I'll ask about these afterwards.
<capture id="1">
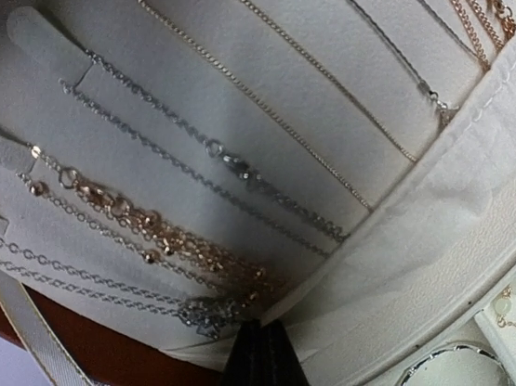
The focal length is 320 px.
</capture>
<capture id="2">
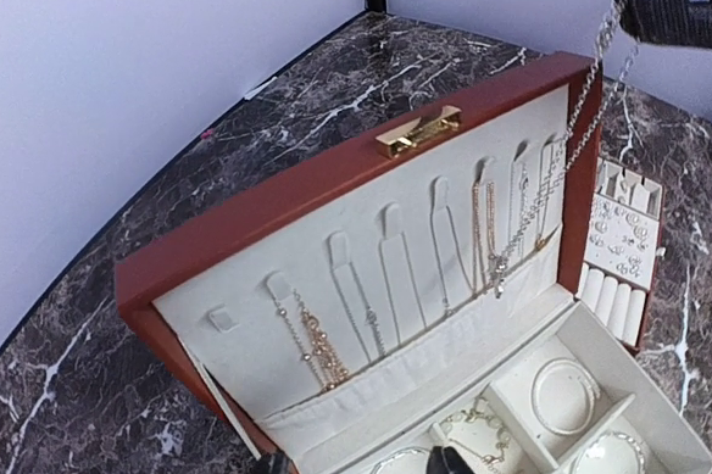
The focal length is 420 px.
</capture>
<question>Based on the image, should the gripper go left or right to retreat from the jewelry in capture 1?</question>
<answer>Right</answer>
